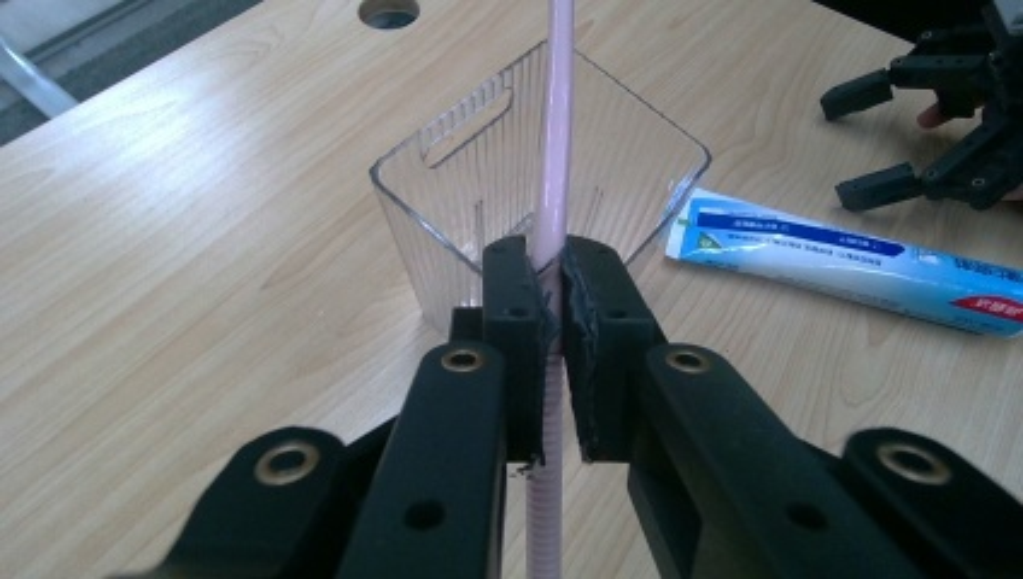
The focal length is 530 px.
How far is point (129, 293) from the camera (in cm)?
28.9
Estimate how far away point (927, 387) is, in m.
0.283
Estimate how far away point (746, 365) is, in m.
0.285
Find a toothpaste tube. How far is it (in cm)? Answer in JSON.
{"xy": [737, 235], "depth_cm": 30.4}
